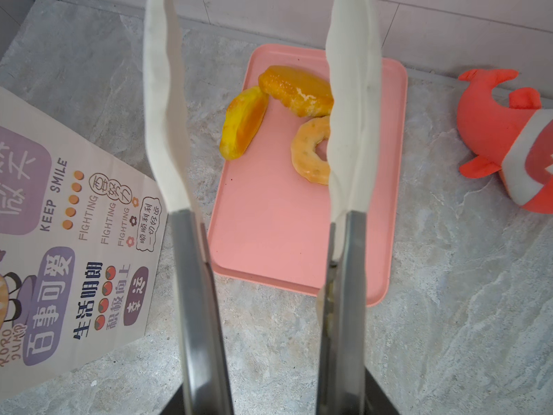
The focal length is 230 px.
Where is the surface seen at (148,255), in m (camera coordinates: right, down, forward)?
(-0.181, 0.065, 0.326)

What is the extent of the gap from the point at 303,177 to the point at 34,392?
1.614 ft

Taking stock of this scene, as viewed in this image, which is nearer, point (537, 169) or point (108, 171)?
point (108, 171)

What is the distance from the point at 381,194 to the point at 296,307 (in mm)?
203

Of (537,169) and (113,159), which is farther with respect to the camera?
(537,169)

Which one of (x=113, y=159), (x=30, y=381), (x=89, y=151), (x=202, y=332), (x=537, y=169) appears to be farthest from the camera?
(x=537, y=169)

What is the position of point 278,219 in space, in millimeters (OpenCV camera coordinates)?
(3, 19, 357)

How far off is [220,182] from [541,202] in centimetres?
43.4

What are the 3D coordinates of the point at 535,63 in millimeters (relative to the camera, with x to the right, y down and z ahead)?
(399, -206, 375)

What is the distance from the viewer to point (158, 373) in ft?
1.03

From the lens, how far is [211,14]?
0.47 metres

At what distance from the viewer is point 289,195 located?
36.5 cm

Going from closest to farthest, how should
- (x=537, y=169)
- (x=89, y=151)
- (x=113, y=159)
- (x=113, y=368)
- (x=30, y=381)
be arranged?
(x=30, y=381)
(x=89, y=151)
(x=113, y=159)
(x=537, y=169)
(x=113, y=368)

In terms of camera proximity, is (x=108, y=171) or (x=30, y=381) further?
(x=108, y=171)

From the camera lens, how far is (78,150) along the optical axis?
232 millimetres

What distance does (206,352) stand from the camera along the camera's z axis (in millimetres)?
60

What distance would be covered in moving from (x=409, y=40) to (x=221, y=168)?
0.37 m

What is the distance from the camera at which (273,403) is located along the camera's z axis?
0.975 feet

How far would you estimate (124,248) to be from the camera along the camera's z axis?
0.28 m

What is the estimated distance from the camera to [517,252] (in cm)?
33.0

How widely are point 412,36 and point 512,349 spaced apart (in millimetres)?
458

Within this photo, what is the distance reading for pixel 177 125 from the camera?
0.08 meters

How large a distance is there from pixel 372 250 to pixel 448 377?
0.592 feet
